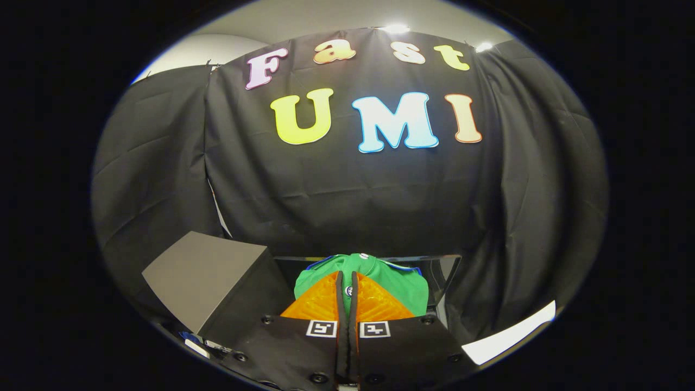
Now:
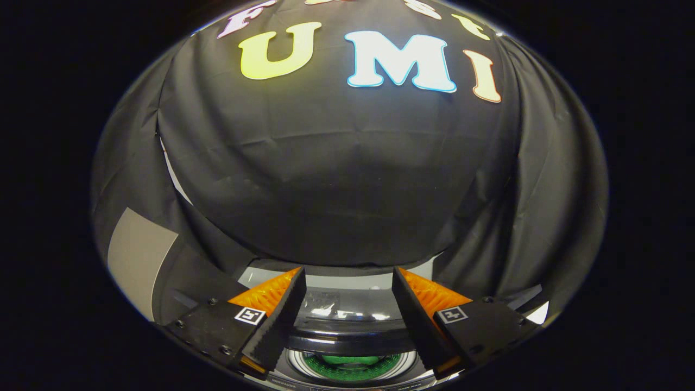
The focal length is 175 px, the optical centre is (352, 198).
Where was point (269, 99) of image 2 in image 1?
[301, 163]
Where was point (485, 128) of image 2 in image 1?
[469, 169]
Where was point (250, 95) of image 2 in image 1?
[288, 157]
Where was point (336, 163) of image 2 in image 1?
[356, 211]
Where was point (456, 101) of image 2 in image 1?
[441, 152]
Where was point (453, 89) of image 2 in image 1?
[436, 143]
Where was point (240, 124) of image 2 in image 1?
[279, 181]
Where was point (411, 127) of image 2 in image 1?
[408, 180]
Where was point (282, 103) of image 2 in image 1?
[312, 167]
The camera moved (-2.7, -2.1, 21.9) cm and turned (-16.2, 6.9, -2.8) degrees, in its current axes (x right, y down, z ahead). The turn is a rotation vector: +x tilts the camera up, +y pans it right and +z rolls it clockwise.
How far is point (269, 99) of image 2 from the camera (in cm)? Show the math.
Same point in image 1: (301, 163)
Lens distortion: too large to triangulate
Estimated depth ≈ 46.3 cm
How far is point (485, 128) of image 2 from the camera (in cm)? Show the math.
Same point in image 1: (469, 169)
Lens distortion: too large to triangulate
Estimated depth ≈ 49.5 cm
